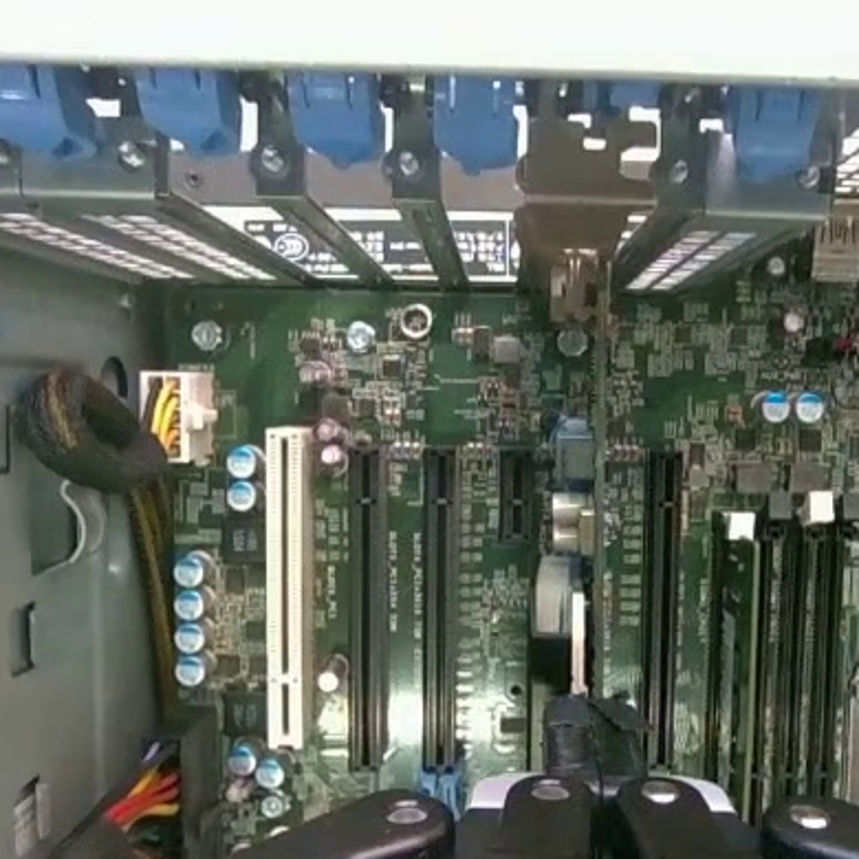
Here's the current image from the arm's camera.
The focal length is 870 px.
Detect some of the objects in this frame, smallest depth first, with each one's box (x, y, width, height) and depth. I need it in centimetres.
1. blue plastic clip: [134, 68, 108, 88], 11.5 cm
2. blue plastic clip: [286, 73, 97, 94], 11.5 cm
3. blue plastic clip: [434, 77, 84, 97], 11.7 cm
4. blue plastic clip: [725, 86, 97, 97], 11.8 cm
5. black cable bundle: [20, 370, 158, 346], 17.2 cm
6. white PCI slot: [264, 427, 51, 322], 22.4 cm
7. blue capacitor: [172, 551, 44, 37], 22.8 cm
8. blue capacitor: [174, 588, 40, 35], 22.8 cm
9. black RAM slot: [348, 449, 42, 322], 22.9 cm
10. blue capacitor: [225, 445, 39, 35], 22.9 cm
11. blue capacitor: [174, 652, 40, 37], 22.9 cm
12. blue capacitor: [795, 392, 31, 33], 23.2 cm
13. black RAM slot: [423, 449, 37, 320], 23.7 cm
14. black RAM slot: [498, 449, 37, 93], 23.7 cm
15. black RAM slot: [641, 452, 42, 317], 23.7 cm

